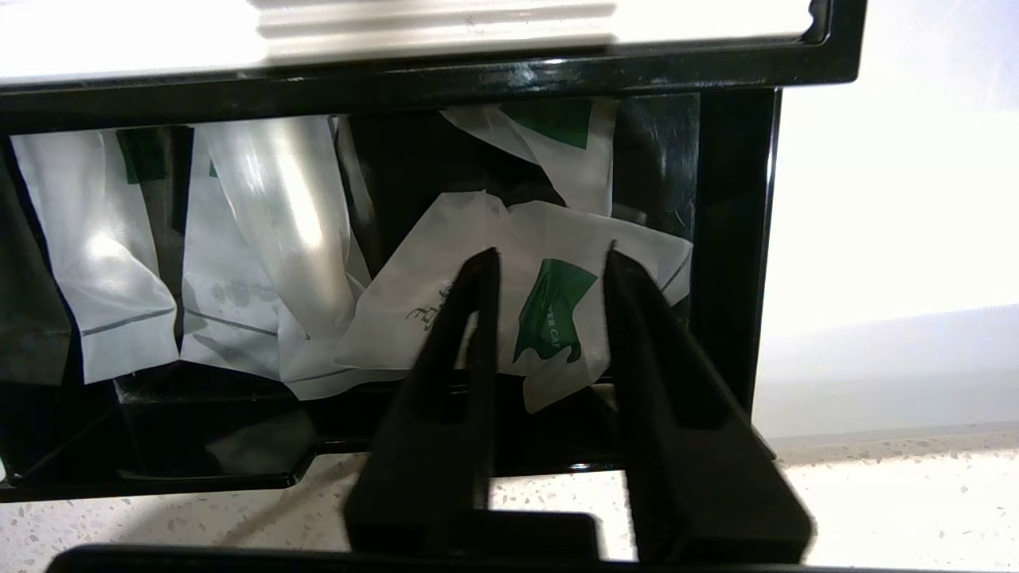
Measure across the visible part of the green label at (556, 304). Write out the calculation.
Physical span ≈ 2.8 cm
Edge pixels: (545, 358), (565, 262)
Apparent span = sqrt((565 - 545)^2 + (358 - 262)^2) = 98 px
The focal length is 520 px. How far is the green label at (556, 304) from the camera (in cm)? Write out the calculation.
Distance = focal length * physical span / apparent span = 520 * 2.8 / 98 = 14.9 cm
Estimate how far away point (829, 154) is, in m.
0.292
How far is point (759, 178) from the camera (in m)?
0.124
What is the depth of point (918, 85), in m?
0.286
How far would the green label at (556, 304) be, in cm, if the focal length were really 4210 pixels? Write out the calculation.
Distance = focal length * physical span / apparent span = 4210 * 2.8 / 98 = 120.3 cm
